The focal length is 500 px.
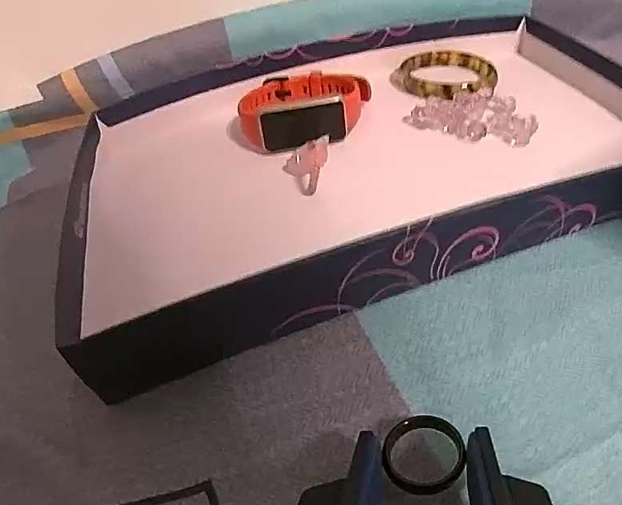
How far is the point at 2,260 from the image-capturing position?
0.23 m

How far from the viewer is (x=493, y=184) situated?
0.21 metres

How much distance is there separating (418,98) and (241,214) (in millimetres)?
131

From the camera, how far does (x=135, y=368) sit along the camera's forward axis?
0.488 feet

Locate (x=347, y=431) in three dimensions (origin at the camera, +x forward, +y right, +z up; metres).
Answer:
(0.135, 0.009, -0.051)

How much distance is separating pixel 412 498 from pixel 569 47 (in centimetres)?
29.2

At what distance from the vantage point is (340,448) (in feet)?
0.43

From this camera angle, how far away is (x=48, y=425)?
15.1 centimetres

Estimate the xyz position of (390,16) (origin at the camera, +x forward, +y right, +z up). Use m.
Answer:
(0.346, 0.052, 0.182)

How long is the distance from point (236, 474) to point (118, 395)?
52 mm

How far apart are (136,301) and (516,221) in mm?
146

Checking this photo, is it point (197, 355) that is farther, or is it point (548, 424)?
point (197, 355)

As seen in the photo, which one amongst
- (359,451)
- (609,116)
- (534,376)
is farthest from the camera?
(609,116)

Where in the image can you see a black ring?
(423, 453)

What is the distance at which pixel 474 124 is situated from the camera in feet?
0.78

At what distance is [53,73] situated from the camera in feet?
1.04

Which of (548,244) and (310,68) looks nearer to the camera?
(548,244)

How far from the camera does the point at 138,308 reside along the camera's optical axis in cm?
18.3
